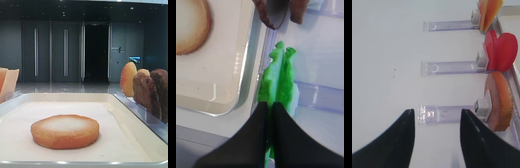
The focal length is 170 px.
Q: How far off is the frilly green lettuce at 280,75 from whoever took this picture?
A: 14.7 centimeters
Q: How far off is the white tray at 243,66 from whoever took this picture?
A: 23.4 centimeters
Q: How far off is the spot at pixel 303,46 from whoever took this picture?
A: 23.0 centimeters
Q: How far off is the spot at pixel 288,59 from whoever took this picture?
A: 15.5 centimeters
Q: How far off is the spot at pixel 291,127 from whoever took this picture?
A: 8.5 centimeters
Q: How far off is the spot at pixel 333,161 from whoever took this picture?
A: 5.4 centimeters
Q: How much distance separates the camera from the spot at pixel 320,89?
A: 23.2 centimeters
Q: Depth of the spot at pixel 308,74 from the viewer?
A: 23.3 centimeters
